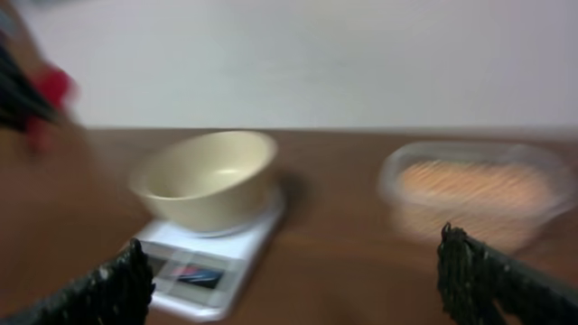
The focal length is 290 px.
Q1. Measure how far the scale at (203, 262) is from the gripper's fingertips. Measure in centimetres. Roughly is fine. Format: JSON
A1. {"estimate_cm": 26}

